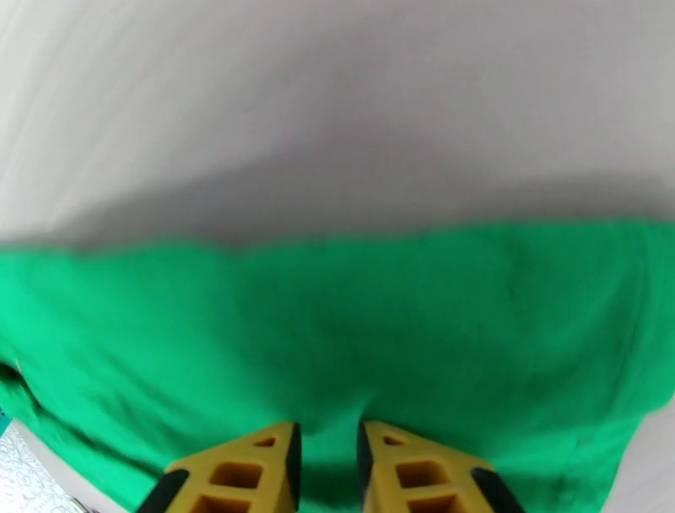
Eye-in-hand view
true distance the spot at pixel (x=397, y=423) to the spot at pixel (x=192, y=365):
6.1 cm
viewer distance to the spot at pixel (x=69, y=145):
9.1 cm
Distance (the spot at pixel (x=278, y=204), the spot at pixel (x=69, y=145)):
8.7 cm
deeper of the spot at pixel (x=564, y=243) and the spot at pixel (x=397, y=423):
the spot at pixel (x=397, y=423)
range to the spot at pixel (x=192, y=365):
9.6 cm
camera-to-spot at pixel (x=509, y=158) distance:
5.9 cm
